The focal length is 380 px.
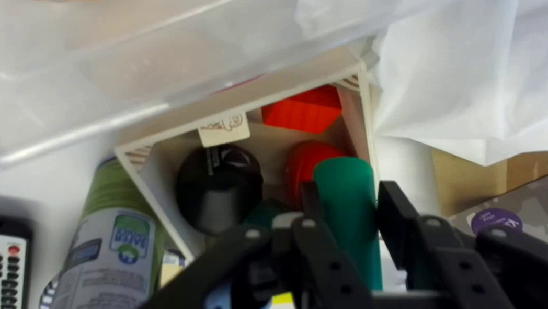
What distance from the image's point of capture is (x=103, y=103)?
235 millimetres

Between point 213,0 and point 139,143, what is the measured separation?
88 mm

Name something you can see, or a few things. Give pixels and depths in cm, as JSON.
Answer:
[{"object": "green block", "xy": [350, 212], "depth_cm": 15.7}]

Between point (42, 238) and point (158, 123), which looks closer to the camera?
point (158, 123)

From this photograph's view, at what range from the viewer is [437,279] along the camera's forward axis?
98 millimetres

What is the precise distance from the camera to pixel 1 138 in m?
0.236

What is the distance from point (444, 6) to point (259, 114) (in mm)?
115

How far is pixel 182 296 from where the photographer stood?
92 mm

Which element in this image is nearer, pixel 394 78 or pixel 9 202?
pixel 394 78

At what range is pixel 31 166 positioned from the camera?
0.820 ft

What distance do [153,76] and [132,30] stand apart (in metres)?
0.028

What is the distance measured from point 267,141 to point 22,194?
6.71 inches

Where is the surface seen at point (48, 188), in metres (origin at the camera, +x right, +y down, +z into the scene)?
(-0.153, 0.023, 0.261)

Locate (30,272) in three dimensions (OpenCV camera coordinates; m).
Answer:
(-0.181, 0.088, 0.285)

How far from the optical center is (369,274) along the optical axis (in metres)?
0.149

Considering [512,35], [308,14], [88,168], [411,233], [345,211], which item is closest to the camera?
[411,233]

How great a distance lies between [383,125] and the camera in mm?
217

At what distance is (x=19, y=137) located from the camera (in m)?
0.238
